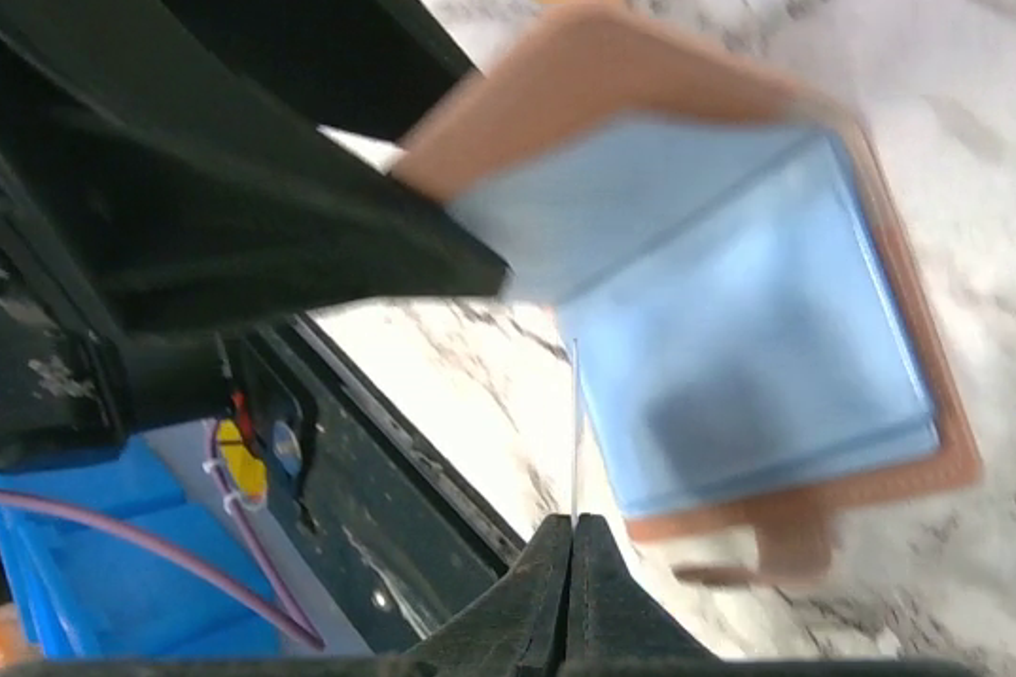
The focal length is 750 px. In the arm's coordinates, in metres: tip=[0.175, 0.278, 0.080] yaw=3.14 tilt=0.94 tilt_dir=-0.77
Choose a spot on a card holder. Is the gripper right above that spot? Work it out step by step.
Card holder: at (600, 82)
Spot straight below the gripper: (738, 466)
Offset right in the image ~ 0.010 m (as if seen from straight overhead; perspective puts the point's pixel left of the landing spot)
Offset up in the image ~ 0.081 m
Image right, in the arm's axes = (cos(yaw), sin(yaw)) = (cos(3.14), sin(3.14)) = (-1.000, 0.002)
Image up, in the arm's axes = (-sin(yaw), cos(yaw)) = (-0.002, -1.000)
Move = offset right * image right + offset up * image up = 0.010 * (-1.000, 0.002) + 0.081 * (-0.002, -1.000) = (-0.010, -0.081) m
New position = tip + move = (0.175, 0.278) + (-0.010, -0.081) = (0.165, 0.197) m
Distance to move = sqrt((-0.010)**2 + (-0.081)**2) = 0.082 m
Lined up (within 0.02 m)? 0.082 >= 0.02, so no
